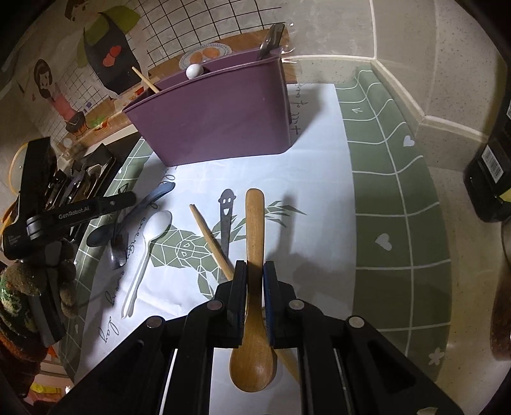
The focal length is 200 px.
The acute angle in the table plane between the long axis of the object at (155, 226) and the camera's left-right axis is 76 deg.
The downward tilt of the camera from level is 55 deg.
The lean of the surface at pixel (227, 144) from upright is 1 deg.
